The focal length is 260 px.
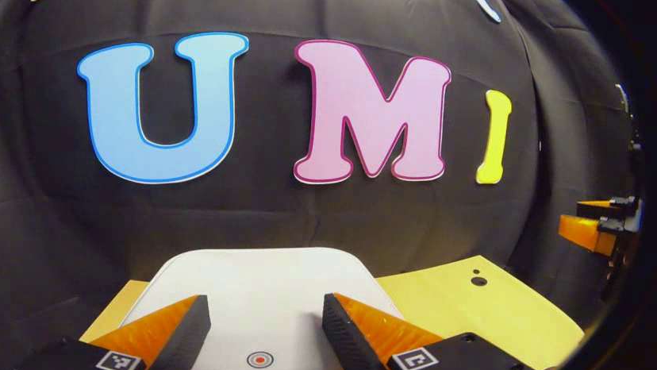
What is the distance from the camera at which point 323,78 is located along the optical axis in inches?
16.76

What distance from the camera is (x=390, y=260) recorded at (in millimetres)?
649

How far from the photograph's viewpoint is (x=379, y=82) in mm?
461

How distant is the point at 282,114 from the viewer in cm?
42.9

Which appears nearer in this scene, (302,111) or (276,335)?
(276,335)

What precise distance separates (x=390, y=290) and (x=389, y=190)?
31.2 cm

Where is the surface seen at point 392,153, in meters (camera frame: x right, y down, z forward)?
(0.137, -0.073, 0.521)

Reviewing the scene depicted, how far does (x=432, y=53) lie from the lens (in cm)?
47.2

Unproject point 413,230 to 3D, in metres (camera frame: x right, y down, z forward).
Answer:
(0.227, 0.129, 0.626)

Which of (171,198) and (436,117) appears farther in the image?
(436,117)

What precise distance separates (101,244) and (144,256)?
0.385 feet

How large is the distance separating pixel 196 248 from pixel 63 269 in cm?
44.0

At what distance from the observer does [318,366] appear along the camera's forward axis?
4.57 inches

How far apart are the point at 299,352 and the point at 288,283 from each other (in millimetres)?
92

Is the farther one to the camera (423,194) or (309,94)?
(423,194)

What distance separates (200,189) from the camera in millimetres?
430

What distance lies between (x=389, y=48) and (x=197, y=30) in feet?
1.210

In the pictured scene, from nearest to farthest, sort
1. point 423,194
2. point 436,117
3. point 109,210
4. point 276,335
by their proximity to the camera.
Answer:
point 276,335
point 109,210
point 436,117
point 423,194

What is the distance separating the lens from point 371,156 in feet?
1.663

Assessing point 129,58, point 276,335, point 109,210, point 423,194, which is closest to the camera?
point 276,335

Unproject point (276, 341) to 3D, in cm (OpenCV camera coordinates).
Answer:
(-2.7, 11.8, 13.7)

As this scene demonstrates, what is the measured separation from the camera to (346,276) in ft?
0.759

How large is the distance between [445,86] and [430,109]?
8.1 cm
